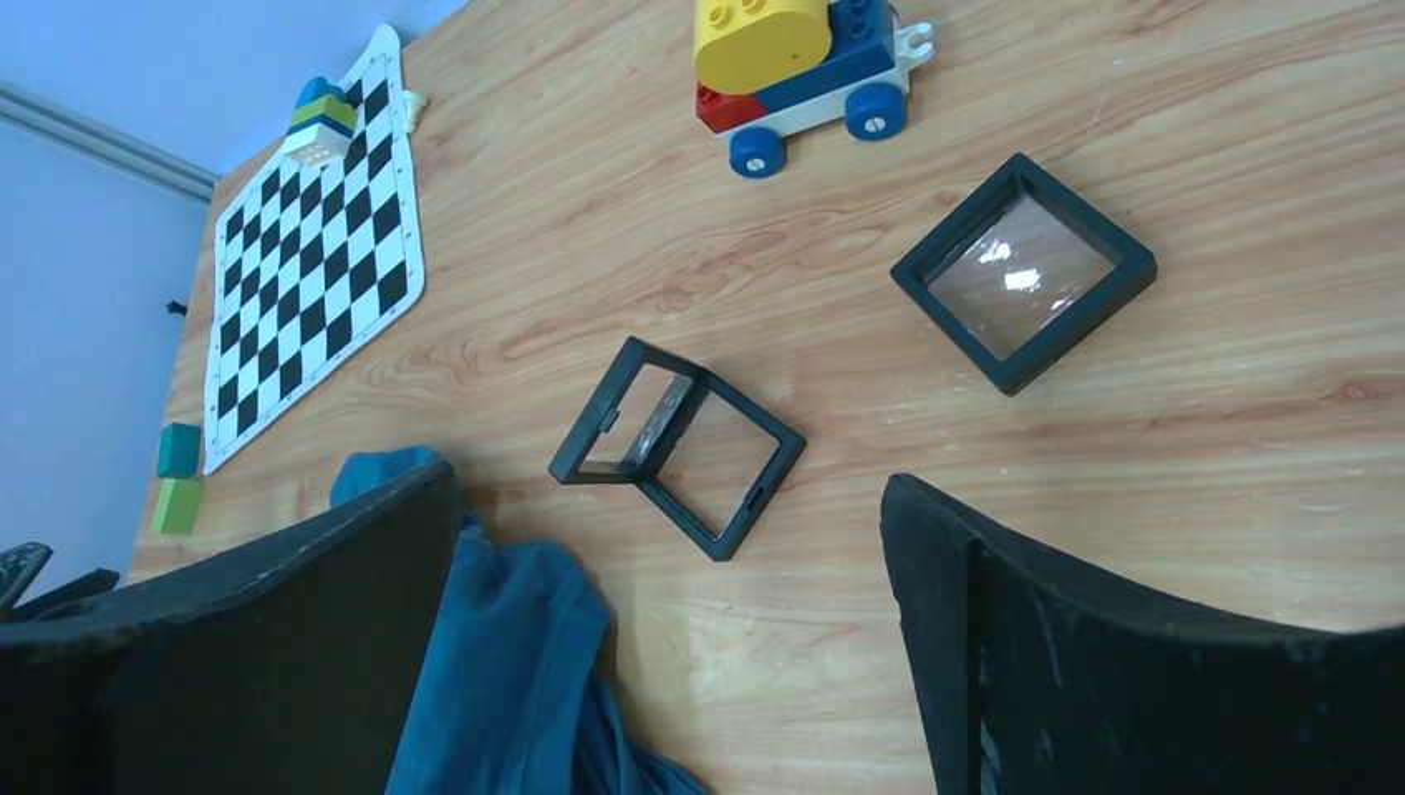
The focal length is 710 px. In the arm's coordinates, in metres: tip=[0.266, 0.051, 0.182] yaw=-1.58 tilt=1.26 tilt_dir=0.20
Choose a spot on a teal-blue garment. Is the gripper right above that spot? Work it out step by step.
Teal-blue garment: pixel (514, 729)
Where the gripper would land: (920, 550)
Gap right in the image: about -0.168 m
Gap up in the image: about -0.071 m
Image right, in the arm's axes = (cos(yaw), sin(yaw)) = (cos(-1.58), sin(-1.58)) = (-0.009, -1.000)
Image up, in the arm's axes = (-sin(yaw), cos(yaw)) = (1.000, -0.009)
Move = gap right * image right + gap up * image up = -0.168 * (-0.009, -1.000) + (-0.071) * (1.000, -0.009) = (-0.069, 0.169) m
Target = tip + move = (0.266, 0.051) + (-0.069, 0.169) = (0.197, 0.220) m
Length of the move = sqrt((-0.069)^2 + 0.169^2) = 0.183 m
Lined up (within 0.02 m)? 0.183 >= 0.02, so no
